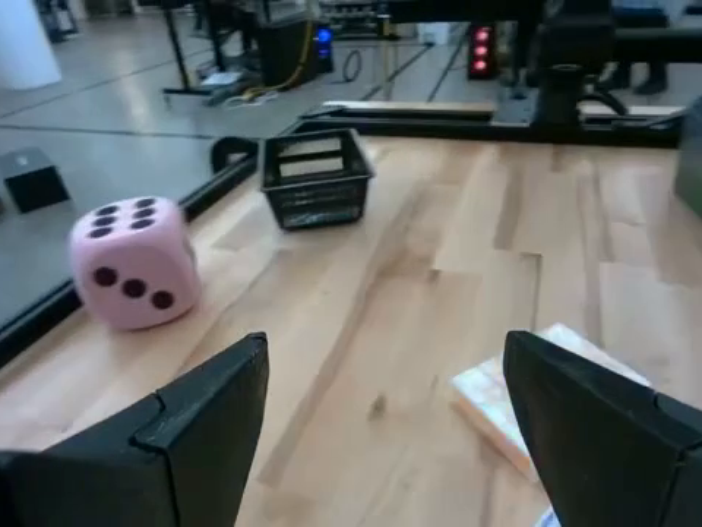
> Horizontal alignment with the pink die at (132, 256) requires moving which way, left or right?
Should be left.
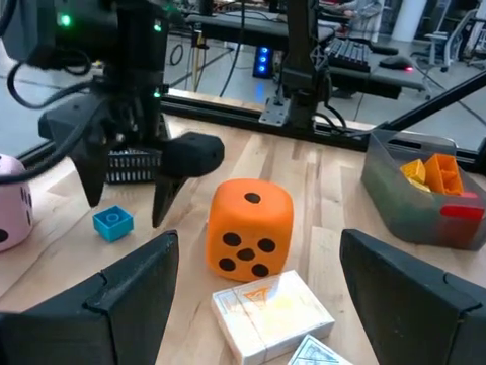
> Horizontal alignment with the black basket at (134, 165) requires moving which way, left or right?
Should be left.
